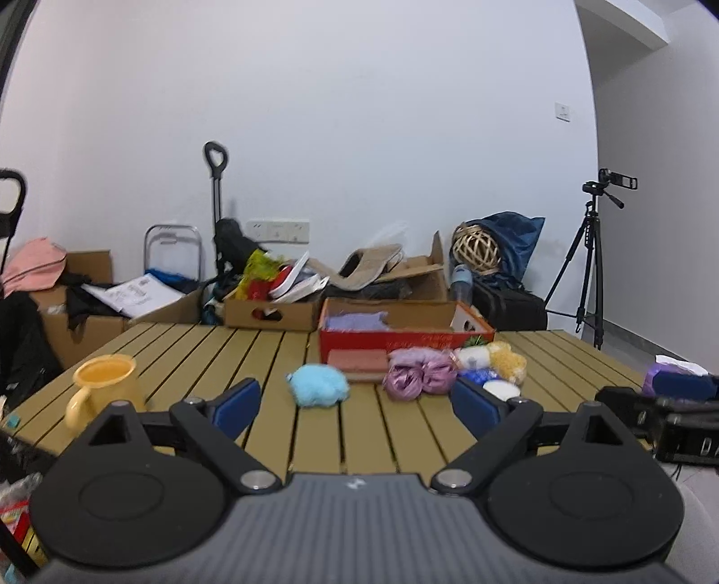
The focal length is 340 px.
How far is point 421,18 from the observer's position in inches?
43.96

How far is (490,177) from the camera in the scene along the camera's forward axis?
130.1 centimetres

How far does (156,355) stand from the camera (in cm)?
58.8

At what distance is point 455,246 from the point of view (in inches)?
49.88

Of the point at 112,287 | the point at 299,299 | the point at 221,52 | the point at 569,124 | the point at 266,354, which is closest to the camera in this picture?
the point at 266,354

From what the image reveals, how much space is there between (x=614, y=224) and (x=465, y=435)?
2.607m

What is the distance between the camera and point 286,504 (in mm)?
52

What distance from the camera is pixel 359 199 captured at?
4.289ft

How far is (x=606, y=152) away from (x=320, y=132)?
240.5 cm

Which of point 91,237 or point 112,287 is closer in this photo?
point 112,287

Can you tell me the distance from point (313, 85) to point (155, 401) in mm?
1299

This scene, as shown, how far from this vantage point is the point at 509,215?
3.871ft

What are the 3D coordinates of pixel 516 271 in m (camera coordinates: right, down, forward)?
(0.598, -0.109, 1.166)

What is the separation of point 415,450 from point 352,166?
1.157m

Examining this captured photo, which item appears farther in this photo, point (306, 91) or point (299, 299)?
point (306, 91)

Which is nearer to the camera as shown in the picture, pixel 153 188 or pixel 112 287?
pixel 112 287

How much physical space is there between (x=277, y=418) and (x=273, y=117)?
4.029ft

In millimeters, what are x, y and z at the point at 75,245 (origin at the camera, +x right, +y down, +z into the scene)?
(-1451, -283, 1257)

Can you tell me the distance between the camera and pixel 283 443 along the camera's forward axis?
1.237 feet

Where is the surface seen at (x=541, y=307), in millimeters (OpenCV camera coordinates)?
(626, 27, 1022)

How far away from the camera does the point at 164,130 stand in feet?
3.882

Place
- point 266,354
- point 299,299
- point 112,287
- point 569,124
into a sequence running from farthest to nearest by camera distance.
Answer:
point 569,124 > point 112,287 > point 299,299 > point 266,354

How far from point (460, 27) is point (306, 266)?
1355mm
